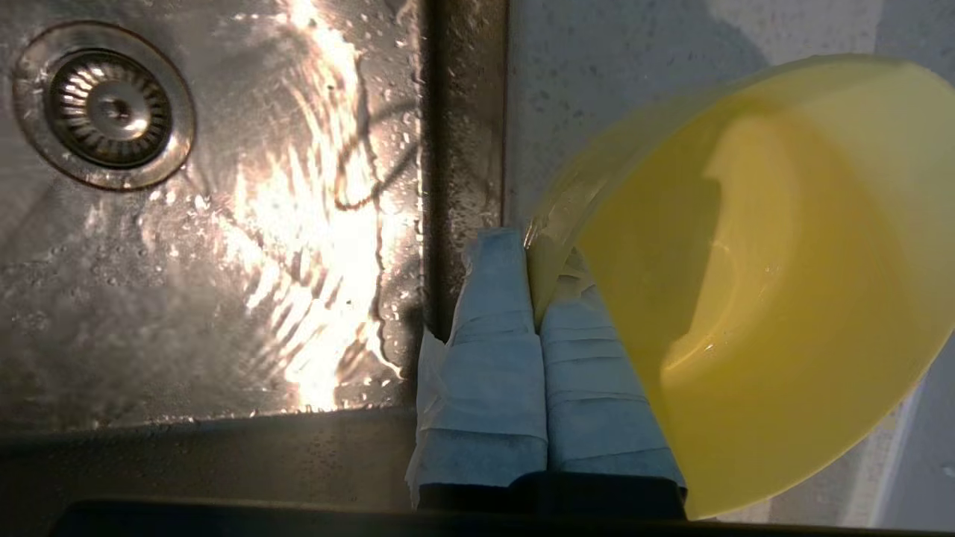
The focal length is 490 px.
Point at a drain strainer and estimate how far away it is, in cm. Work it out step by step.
Pixel: (101, 94)
Edge pixels: (61, 170), (146, 43)
Size in pixels = sqrt((146 - 61)^2 + (170 - 43)^2) = 153 px
Real size: about 12.0 cm
Distance from the camera = focal length * real size / size in pixels = 490 * 12.0 / 153 = 38.4 cm
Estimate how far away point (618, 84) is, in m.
0.204
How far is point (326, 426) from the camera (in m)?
0.441
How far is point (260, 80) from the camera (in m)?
0.384
